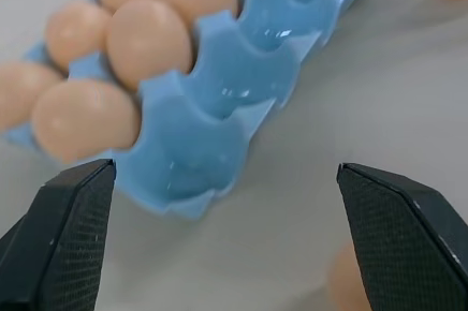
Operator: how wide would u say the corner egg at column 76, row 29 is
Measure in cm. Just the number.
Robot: 3.7
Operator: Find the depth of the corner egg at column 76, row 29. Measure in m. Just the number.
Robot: 0.216
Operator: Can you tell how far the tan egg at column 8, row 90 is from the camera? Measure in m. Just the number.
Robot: 0.200
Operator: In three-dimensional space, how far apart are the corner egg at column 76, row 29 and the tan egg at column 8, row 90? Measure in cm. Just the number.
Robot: 4.6
